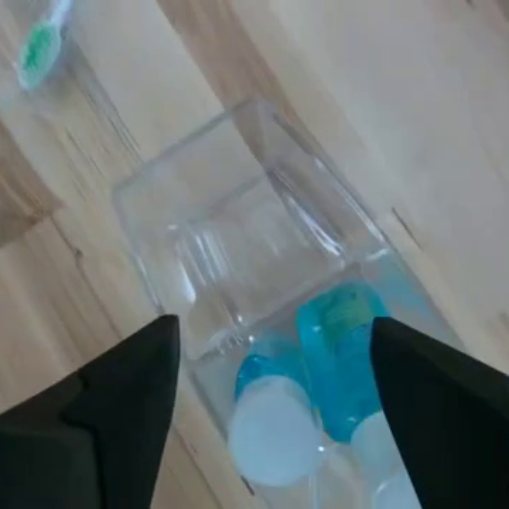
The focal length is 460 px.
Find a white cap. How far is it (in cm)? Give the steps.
Location: (275, 431)
Edge pixels: (229, 449), (313, 416)
Size in pixels = √((313 − 229)² + (449 − 416)²) = 90 px
Physical size ≈ 2.4 cm
Depth = focal length × physical size ÷ size in pixels = 460 × 2.4 ÷ 90 = 12.3 cm
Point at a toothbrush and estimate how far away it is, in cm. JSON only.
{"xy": [41, 47], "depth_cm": 21.5}
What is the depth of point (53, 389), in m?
0.07
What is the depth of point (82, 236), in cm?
22.3
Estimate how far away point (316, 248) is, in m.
0.21
